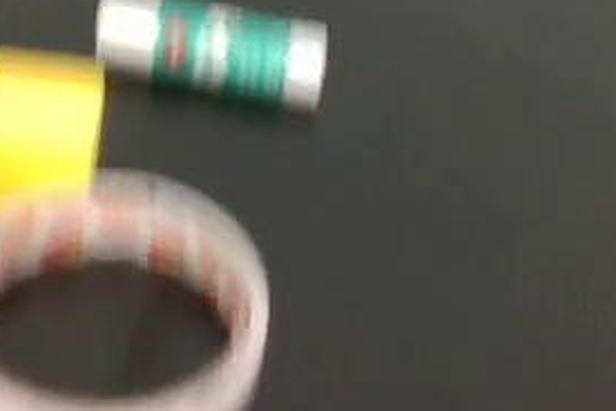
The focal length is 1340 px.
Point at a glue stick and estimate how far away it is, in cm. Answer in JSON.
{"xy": [213, 45], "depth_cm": 49.2}
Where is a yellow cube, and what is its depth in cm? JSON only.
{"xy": [36, 126], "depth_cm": 41.3}
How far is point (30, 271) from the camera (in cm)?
41.1
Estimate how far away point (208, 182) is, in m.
0.457
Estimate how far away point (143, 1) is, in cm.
53.2
